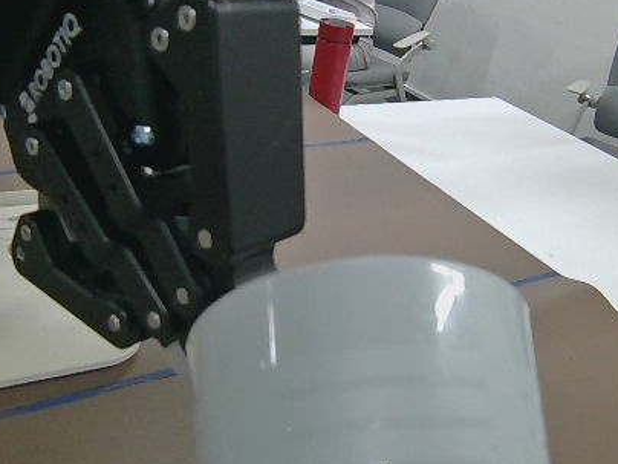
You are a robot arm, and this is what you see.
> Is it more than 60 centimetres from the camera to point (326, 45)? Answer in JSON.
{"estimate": true}
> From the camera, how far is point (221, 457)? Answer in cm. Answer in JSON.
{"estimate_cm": 12.1}
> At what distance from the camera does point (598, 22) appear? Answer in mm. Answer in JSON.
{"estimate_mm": 2827}
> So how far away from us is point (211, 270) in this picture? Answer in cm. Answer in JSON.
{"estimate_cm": 18.6}
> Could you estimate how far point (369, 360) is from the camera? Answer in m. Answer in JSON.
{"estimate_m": 0.111}
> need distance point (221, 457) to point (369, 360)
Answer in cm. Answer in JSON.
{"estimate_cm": 3.2}
